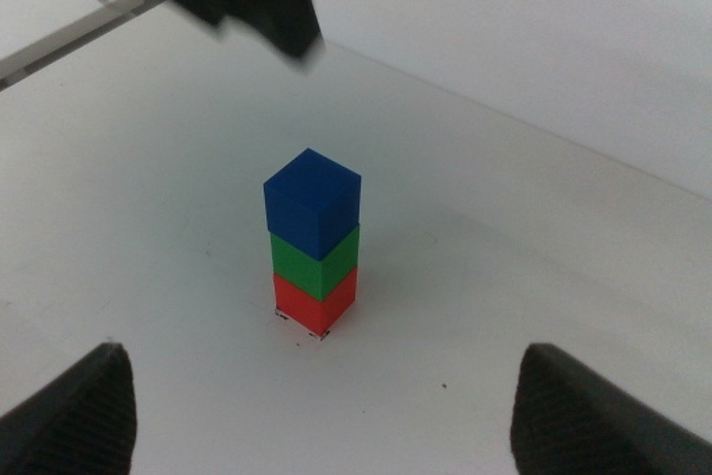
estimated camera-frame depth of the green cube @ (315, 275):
18.4 inches.
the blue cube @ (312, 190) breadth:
2.8 inches.
